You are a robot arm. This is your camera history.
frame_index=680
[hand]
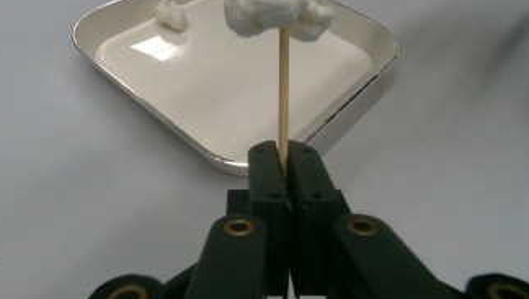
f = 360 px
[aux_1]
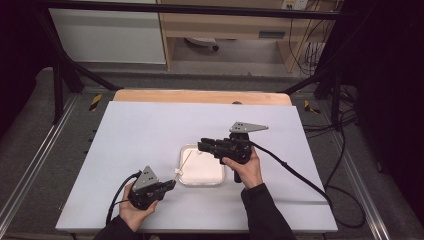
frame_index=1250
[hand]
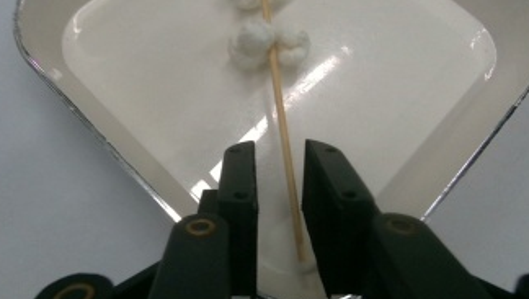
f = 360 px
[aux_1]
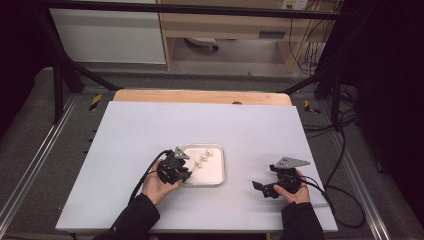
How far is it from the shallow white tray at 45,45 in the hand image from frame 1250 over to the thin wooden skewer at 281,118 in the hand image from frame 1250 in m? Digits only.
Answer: 0.088
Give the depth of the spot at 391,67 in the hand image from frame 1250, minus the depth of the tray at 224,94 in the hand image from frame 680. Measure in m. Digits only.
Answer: -0.056
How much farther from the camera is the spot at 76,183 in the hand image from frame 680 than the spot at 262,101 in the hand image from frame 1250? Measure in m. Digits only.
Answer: 0.022
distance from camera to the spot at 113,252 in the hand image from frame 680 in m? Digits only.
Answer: 0.136
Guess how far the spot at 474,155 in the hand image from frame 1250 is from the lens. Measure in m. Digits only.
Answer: 0.114
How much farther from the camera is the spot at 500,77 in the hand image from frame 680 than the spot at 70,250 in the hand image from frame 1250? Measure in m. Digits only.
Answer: 0.131
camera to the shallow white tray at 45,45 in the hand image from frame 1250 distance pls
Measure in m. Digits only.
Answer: 0.120
